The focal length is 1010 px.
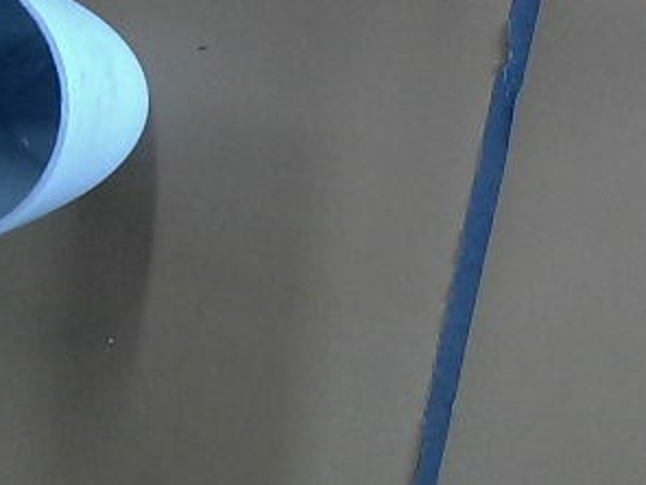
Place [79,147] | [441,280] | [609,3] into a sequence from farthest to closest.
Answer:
[441,280], [609,3], [79,147]

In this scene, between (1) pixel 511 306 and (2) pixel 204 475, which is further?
(2) pixel 204 475

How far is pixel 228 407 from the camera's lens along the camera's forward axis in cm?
38.4

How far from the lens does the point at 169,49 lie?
1.205 feet

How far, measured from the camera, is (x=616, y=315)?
14.13 inches

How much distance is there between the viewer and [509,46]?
13.79 inches

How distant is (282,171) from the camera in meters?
0.368

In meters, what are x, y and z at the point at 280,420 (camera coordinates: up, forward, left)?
(-0.065, 0.382, 0.015)

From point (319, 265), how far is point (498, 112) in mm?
85

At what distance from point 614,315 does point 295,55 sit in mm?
148

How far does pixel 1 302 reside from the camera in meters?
0.390

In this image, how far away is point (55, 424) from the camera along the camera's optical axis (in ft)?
1.291

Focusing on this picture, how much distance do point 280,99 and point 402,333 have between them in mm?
95

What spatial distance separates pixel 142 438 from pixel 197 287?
0.060m

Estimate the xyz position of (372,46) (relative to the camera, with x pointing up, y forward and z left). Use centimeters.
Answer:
(6.9, 35.7, -1.7)

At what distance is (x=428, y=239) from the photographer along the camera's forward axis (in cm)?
36.4

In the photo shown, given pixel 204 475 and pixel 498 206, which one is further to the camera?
pixel 204 475

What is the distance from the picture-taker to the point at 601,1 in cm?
34.3

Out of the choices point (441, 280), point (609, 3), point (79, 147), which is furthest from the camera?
point (441, 280)

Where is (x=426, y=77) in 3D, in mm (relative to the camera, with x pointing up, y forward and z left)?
(59, 356, -37)

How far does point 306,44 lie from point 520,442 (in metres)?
0.164

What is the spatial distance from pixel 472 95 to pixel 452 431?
124 millimetres
